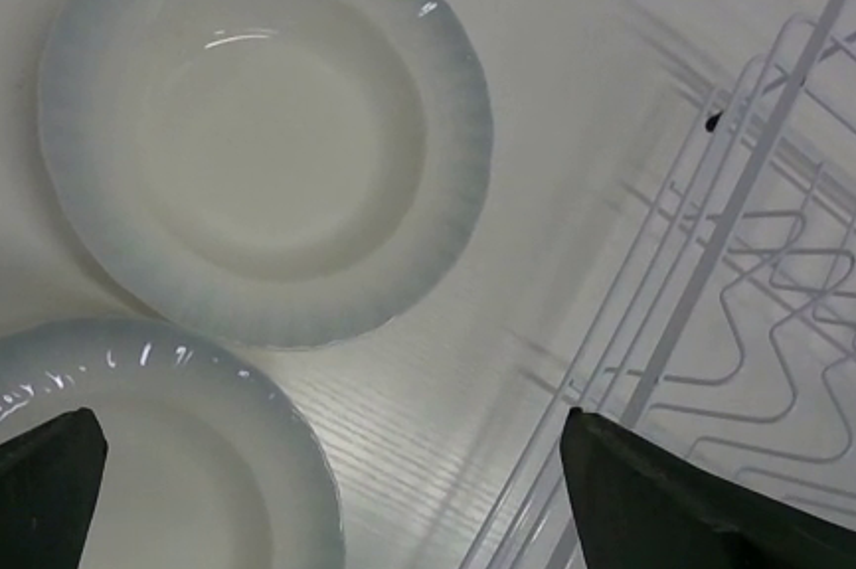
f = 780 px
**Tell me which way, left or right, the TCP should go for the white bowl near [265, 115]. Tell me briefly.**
Left, as far as I can tell.

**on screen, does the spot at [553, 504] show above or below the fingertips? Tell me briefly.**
In the picture, the spot at [553, 504] is below the fingertips.

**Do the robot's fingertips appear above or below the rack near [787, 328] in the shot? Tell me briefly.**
In the shot, the robot's fingertips are below the rack near [787, 328].

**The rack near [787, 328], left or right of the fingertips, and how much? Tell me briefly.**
Looks like 0.235 m right.

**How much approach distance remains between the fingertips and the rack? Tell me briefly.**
Approx. 0.183 m.

